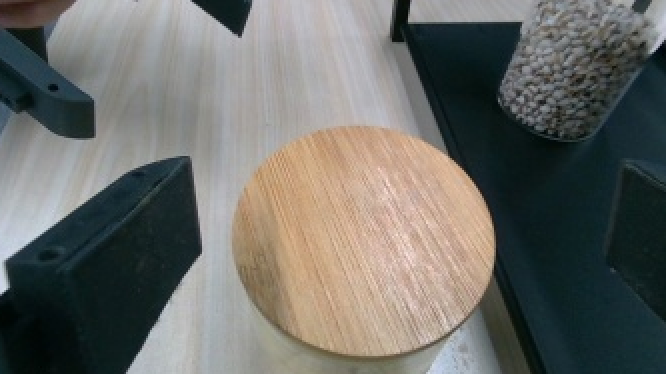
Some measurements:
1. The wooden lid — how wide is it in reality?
88 millimetres
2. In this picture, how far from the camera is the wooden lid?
149 millimetres
